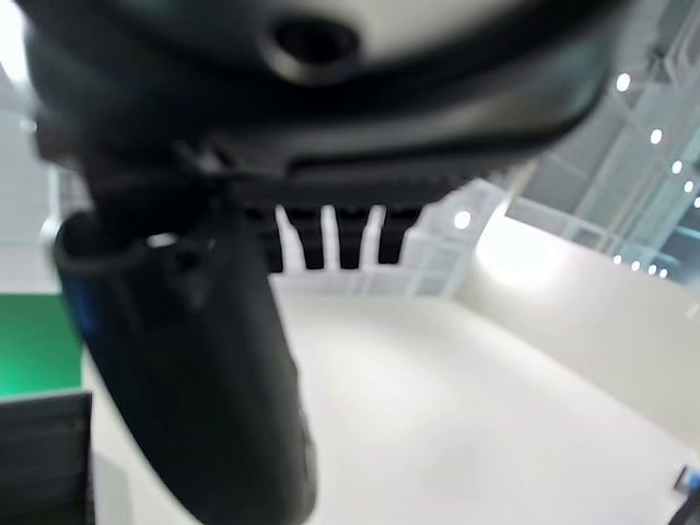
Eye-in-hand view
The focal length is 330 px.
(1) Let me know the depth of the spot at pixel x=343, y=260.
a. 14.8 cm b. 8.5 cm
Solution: a.
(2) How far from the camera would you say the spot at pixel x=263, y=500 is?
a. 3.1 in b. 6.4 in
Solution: a.
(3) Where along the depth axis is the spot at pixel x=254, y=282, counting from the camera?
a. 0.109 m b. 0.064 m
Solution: b.
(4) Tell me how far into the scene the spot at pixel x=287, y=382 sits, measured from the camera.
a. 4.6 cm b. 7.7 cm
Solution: b.
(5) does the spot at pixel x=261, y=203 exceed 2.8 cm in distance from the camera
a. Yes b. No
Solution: a.
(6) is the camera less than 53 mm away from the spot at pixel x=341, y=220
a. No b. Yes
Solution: a.
